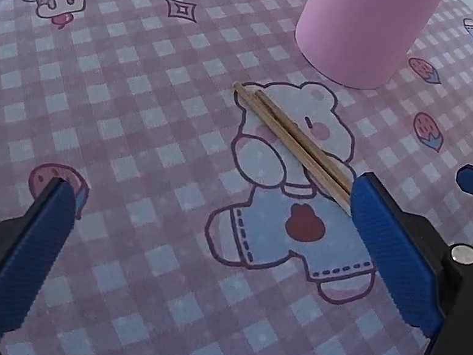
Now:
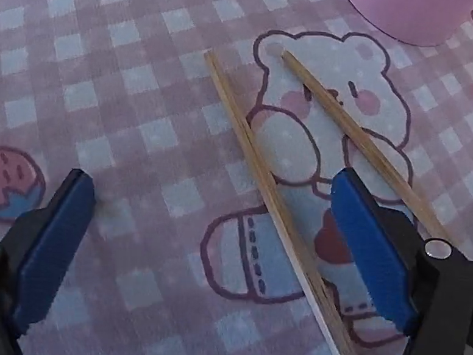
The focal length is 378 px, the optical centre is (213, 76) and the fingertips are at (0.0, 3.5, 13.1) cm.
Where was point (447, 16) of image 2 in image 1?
[381, 67]
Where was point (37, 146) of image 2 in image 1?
[80, 163]
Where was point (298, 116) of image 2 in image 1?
[269, 142]
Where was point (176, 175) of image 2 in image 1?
[184, 181]
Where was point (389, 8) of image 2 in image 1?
[336, 63]
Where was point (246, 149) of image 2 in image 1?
[233, 163]
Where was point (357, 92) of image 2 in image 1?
[312, 124]
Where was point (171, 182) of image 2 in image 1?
[181, 186]
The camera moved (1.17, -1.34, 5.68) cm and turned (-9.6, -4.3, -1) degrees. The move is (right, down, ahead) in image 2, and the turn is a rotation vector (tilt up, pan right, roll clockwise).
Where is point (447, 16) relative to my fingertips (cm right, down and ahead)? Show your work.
In image 1: (381, 67)
Lens distortion: too large to triangulate
Estimated depth ≈ 15.8 cm
Right of the camera ≈ 11.5 cm
Down from the camera ≈ -2.9 cm
From the fingertips = (right, down, depth) - fingertips = (11.5, -2.9, 15.8) - (0.0, 3.5, 13.1) = (11.5, -6.4, 2.7) cm
Between the fingers? no
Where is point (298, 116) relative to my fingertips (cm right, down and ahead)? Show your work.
In image 1: (269, 142)
Lens distortion: small
Corrected for the turn = (269, 142) rotated by (9.6, 4.3, 1) degrees = (297, 80)
Parallax in y = 80 - 116 = -36 px
Pixels from centre = 80 - 76 = 4 px
Depth = (focal length × move down - pixels from centre × move ahead) / parallax = (378 × (-1.34) - 4 × 5.68) / (-36) = (-506.52 - 22.72) / (-36) = -529.24 / (-36) = 14.7 cm
Right of the camera = (x - centre x) × depth / focal length = (298 - 213) × 14.7 / 378 = 3.3 cm
Down from the camera = (y - centre y) × depth / focal length = (116 - 76) × 14.7 / 378 = 1.6 cm
From the fingertips = (right, down, depth) - fingertips = (3.3, 1.6, 14.7) - (0.0, 3.5, 13.1) = (3.3, -1.9, 1.6) cm
Between the fingers? no
